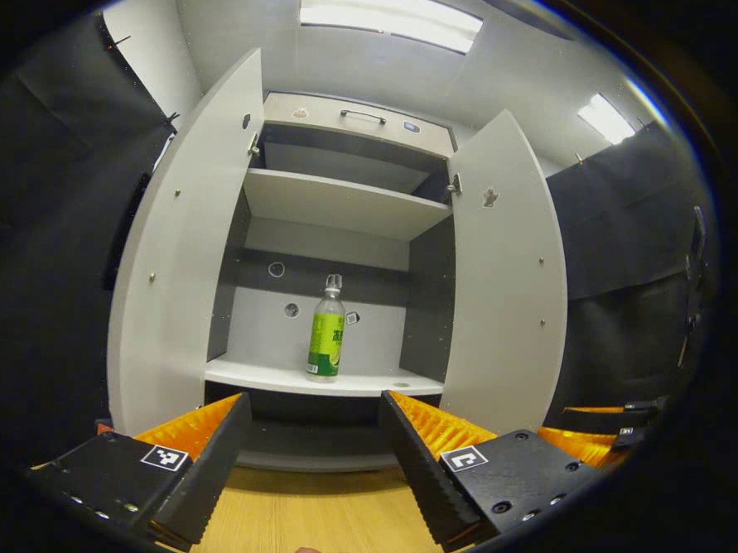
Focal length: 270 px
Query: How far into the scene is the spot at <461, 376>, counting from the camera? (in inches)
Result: 17.4 in
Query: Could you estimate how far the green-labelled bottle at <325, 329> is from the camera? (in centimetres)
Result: 46.2 cm
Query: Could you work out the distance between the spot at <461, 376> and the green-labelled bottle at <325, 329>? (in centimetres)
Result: 27.6 cm
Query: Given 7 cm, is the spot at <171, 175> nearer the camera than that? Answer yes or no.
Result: no
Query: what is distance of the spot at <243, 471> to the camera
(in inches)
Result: 12.1 in
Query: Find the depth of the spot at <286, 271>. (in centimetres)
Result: 66.5 cm
